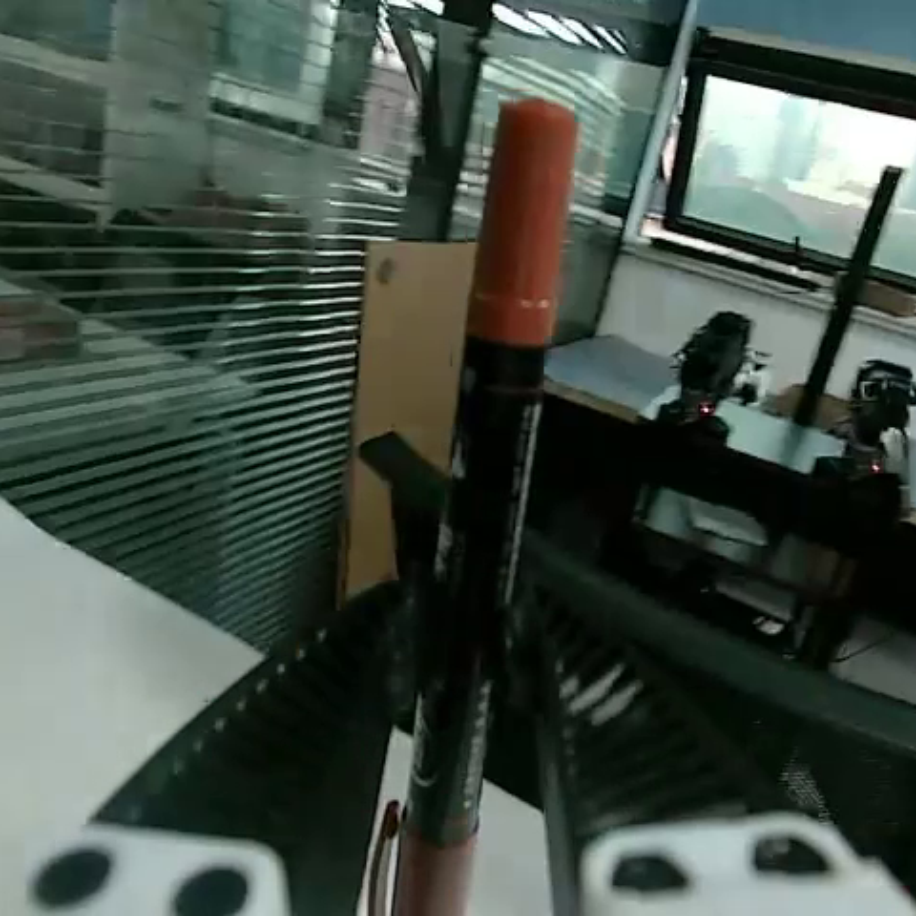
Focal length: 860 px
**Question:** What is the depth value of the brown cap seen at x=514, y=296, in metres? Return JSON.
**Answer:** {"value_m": 0.12}

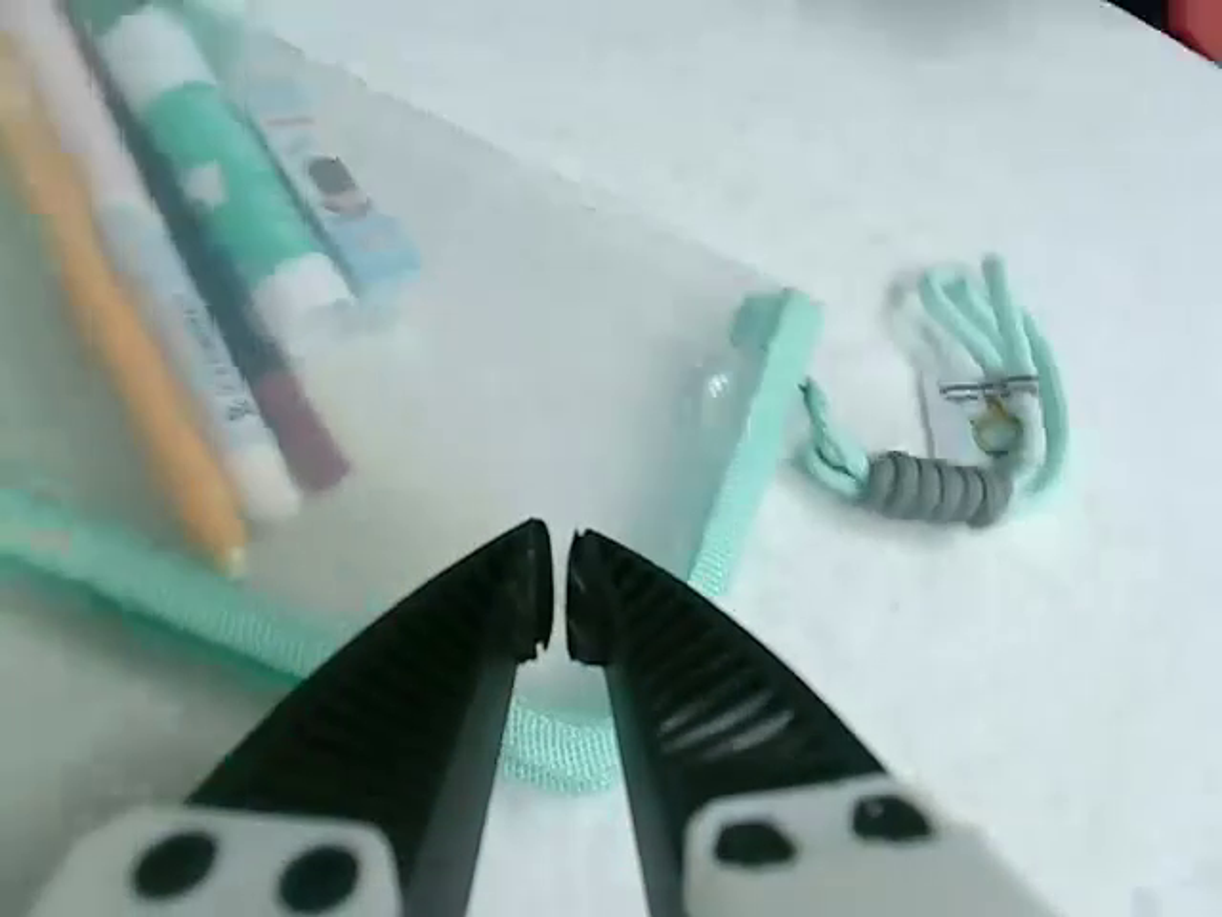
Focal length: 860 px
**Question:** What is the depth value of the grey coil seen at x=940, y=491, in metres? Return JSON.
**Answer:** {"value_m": 0.23}

